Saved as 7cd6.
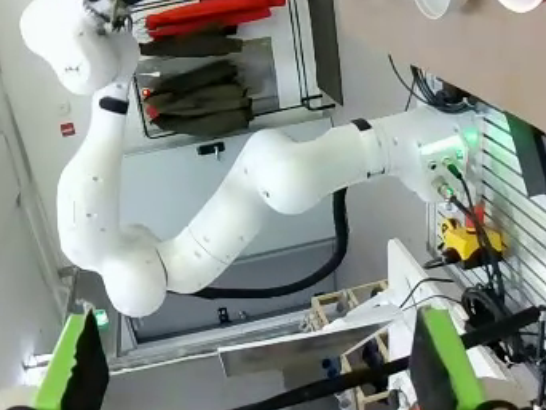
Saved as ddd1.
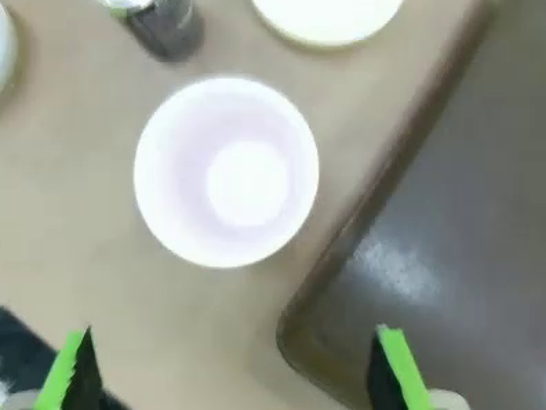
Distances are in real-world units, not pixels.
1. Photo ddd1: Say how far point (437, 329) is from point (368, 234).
I get 90 mm.
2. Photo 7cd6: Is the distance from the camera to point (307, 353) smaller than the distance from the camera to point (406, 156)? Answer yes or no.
No
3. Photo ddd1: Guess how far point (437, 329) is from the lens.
Maybe 354 mm.
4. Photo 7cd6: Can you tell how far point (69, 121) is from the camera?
Close to 3691 mm.
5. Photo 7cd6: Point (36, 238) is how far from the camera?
Roughly 3902 mm from the viewpoint.
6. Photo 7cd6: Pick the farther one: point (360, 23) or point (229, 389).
Point (229, 389) lies farther out.
